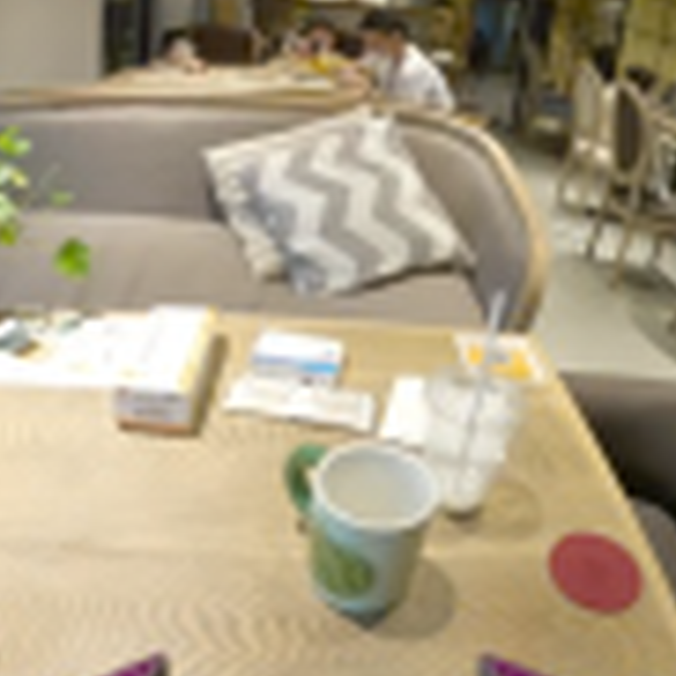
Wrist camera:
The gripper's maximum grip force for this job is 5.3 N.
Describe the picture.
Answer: A mug, a clear glass with a straw, some boxes and papers sit on a table in what looks like a café, with a cushioned sofa and people behind.
Now determine: the spot @ (x=130, y=598) or the grey sofa @ (x=144, y=167), which is farther from the camera?
Answer: The grey sofa.
Looking at this photo, what's the depth of pixel (x=575, y=360)? Roughly is fine.
Answer: 8 feet.
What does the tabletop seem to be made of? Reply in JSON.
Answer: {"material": "wood"}
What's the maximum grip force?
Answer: The maximum grip force is 5.3 N.
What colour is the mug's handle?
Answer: Green
